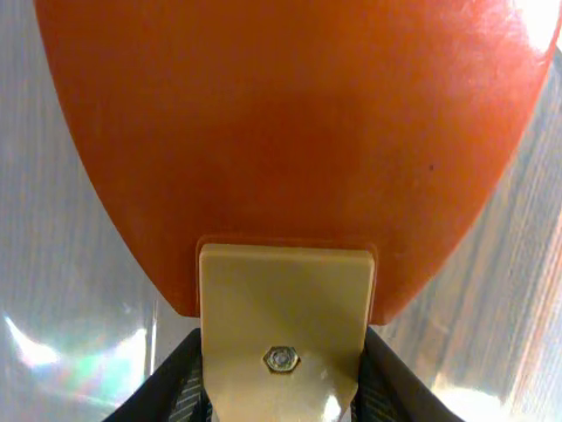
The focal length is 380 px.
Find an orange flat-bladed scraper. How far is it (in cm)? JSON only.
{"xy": [295, 140], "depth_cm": 7.2}
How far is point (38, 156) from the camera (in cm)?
16.9
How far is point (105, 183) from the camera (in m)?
0.076
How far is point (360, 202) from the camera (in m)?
0.075
